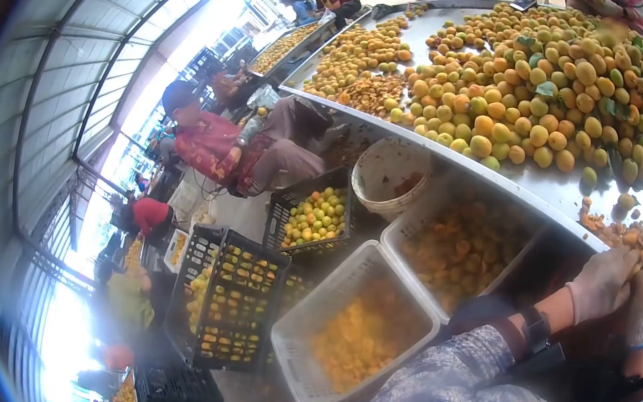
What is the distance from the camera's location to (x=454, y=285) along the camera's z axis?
2.041 feet

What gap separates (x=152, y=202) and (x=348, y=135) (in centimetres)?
210.3

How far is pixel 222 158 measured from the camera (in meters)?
1.154

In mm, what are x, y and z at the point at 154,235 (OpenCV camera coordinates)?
(-1934, 365, 2401)

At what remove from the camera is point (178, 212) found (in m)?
2.896

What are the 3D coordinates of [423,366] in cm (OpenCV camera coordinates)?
(11.4, 19.5, 23.0)

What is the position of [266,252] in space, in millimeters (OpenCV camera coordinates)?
(-195, 177, 857)

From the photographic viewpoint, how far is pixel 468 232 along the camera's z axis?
68.3 centimetres

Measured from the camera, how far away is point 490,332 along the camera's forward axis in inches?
9.22

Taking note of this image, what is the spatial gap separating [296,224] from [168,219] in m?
1.903

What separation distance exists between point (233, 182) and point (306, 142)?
76.5 centimetres

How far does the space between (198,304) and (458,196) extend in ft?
3.410

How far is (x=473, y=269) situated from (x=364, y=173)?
50.4 centimetres

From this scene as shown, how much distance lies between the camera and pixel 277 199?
4.045 ft

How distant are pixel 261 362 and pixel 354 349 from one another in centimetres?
34.7

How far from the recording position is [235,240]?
0.757 m

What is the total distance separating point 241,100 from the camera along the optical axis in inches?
101.04

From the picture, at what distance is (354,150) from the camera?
4.758ft
